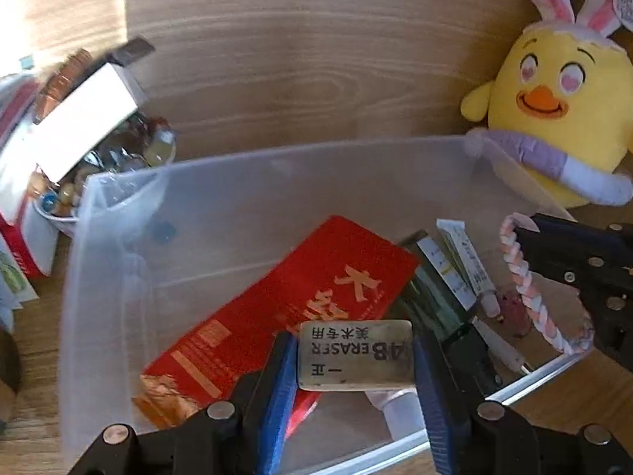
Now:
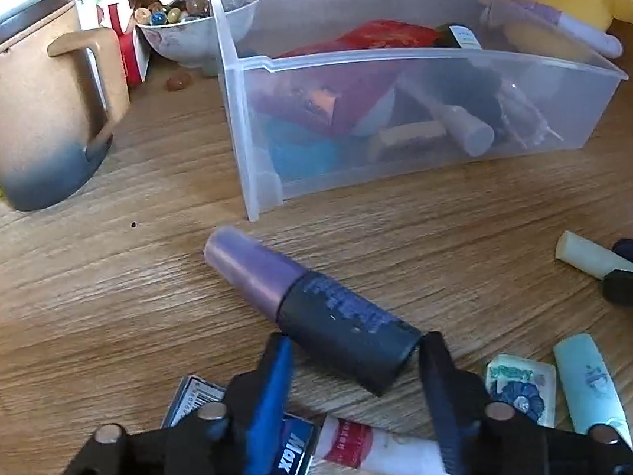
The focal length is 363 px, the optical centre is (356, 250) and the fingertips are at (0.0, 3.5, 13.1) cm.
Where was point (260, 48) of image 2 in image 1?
[162, 259]
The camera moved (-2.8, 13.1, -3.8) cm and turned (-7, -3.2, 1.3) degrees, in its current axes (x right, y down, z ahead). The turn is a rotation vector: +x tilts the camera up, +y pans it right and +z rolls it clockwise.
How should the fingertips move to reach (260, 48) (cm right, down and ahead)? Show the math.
Same point in image 1: (162, 259)
Lens distortion: too large to triangulate
Depth ≈ 24.3 cm
Right of the camera ≈ -7.5 cm
Down from the camera ≈ -15.7 cm
From the fingertips = (right, down, depth) - fingertips = (-7.5, -15.7, 24.3) - (0.0, 3.5, 13.1) = (-7.5, -19.2, 11.2) cm
Between the fingers? no
